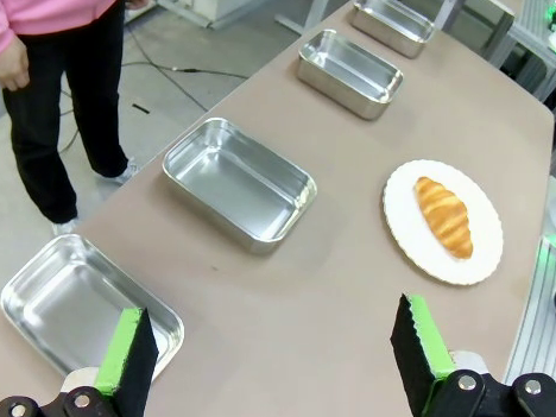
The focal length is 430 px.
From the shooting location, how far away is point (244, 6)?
2256 mm

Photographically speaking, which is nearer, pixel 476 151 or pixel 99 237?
pixel 99 237

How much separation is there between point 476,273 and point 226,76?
5.450 ft

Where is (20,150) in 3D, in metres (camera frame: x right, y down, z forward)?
(-0.705, -0.159, 1.033)

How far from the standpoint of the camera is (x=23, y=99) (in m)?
0.87

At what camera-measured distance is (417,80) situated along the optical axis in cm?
84.9

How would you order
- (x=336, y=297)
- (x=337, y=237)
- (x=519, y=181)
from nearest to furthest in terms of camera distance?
(x=336, y=297), (x=337, y=237), (x=519, y=181)

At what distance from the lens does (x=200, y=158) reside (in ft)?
1.93

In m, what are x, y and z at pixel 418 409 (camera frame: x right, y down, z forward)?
(0.041, 0.057, 0.111)

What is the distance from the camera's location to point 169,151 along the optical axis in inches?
21.26

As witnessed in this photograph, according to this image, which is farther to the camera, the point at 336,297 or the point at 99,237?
the point at 336,297

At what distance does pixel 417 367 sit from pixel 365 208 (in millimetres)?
526

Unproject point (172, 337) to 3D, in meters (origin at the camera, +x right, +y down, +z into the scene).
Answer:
(-0.109, 0.137, 0.430)

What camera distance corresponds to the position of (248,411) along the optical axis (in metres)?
0.44

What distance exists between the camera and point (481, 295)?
1.987ft

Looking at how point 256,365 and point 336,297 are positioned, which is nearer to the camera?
point 256,365

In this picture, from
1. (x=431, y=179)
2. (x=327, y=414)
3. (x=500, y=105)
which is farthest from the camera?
(x=500, y=105)

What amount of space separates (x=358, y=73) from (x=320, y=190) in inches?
11.99

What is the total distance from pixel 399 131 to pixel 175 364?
542 millimetres

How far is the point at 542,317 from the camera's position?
2.601ft

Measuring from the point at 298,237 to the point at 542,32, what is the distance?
4.431ft

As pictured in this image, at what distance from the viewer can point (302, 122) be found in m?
0.70

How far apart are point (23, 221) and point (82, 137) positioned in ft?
1.36
